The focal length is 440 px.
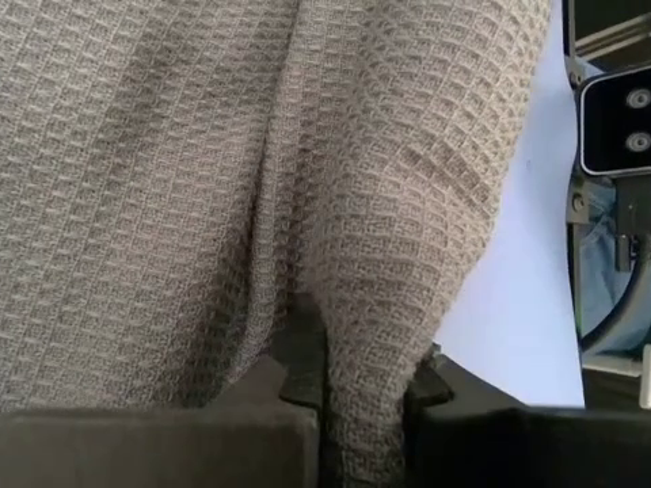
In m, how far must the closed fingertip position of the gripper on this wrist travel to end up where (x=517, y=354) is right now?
0.098

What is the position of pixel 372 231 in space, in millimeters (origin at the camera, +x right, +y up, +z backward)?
(8, 2, -82)

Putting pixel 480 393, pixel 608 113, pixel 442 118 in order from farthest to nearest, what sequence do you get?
pixel 608 113 > pixel 442 118 > pixel 480 393

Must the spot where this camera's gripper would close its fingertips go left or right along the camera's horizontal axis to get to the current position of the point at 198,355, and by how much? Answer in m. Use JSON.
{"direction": "left", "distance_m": 0.030}

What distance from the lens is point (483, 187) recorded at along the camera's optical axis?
0.289 feet

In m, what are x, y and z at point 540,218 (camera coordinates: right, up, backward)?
(0.089, 0.010, -0.189)

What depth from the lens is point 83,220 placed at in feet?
0.251

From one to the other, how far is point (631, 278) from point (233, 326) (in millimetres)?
191

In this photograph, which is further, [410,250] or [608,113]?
[608,113]

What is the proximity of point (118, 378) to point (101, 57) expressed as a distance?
0.198 feet

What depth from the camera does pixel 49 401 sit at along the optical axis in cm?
7.2

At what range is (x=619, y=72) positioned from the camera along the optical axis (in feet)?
0.640

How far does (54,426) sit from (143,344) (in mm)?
54

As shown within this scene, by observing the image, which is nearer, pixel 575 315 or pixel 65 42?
pixel 65 42

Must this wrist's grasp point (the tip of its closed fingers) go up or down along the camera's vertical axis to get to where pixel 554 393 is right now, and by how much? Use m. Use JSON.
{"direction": "down", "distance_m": 0.043}

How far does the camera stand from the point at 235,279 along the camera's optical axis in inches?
3.90

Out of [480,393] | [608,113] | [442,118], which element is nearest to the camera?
[480,393]

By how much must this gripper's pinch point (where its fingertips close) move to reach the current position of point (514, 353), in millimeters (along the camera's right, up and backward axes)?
(70, -22, -62)

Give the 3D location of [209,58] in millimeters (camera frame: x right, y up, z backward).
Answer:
(-25, 40, -94)

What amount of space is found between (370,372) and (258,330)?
0.034 meters

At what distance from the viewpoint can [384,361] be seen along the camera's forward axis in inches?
2.89

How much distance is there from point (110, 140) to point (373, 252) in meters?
0.053

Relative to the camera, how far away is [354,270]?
0.082 metres

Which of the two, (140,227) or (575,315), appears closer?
(140,227)

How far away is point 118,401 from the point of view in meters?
0.082

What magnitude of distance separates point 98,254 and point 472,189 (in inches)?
2.84

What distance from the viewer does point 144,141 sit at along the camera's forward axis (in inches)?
3.31
